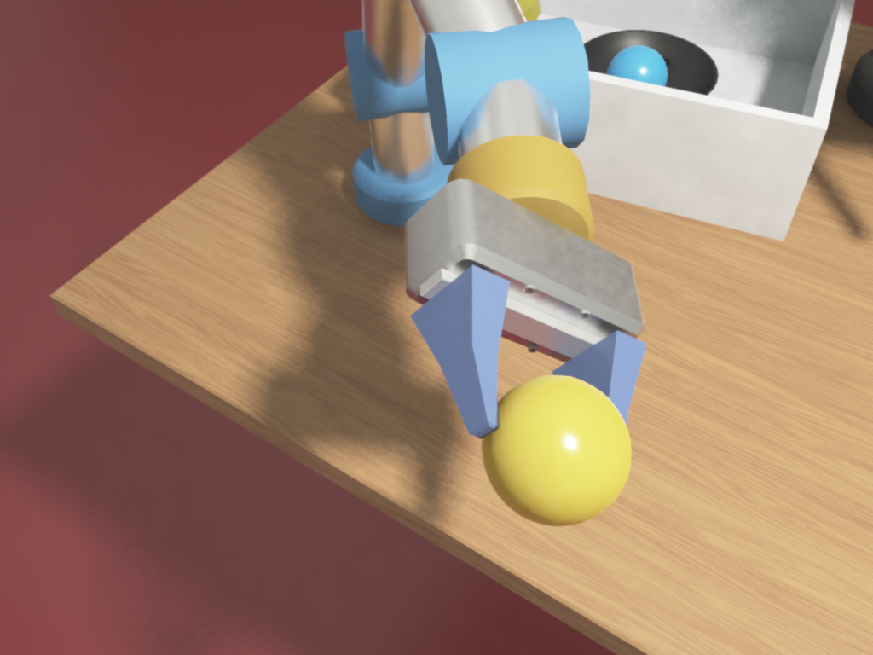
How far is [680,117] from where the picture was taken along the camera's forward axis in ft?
2.345

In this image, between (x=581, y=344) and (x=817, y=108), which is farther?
(x=817, y=108)

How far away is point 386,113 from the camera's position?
70.8 centimetres

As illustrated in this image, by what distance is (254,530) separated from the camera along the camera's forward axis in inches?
62.10

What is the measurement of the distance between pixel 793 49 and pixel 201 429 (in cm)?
127.6

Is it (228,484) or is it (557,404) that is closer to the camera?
(557,404)

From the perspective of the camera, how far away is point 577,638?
4.701ft

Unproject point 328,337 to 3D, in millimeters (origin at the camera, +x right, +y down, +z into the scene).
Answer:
(-88, 8, 701)

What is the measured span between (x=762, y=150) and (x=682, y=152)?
0.065 m

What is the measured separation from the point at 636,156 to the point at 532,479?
0.501 meters

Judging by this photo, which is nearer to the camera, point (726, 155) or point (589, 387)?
point (589, 387)

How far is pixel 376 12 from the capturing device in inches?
23.52

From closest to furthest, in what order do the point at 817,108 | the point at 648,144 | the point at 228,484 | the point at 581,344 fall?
the point at 581,344, the point at 817,108, the point at 648,144, the point at 228,484

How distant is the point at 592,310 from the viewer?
39.4 centimetres

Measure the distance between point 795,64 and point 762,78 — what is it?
1.97 inches

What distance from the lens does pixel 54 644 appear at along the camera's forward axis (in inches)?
56.96

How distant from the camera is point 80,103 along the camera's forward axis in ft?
8.137

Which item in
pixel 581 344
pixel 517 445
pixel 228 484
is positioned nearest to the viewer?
pixel 517 445

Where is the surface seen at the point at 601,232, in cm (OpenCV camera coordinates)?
(14.9, -8.6, 77.5)

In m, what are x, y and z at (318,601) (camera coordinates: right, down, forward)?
(-0.204, 0.474, 1.485)

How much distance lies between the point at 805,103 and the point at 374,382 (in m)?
0.545

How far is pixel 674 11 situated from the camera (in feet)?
3.126

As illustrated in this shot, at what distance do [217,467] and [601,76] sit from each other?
47.21 inches
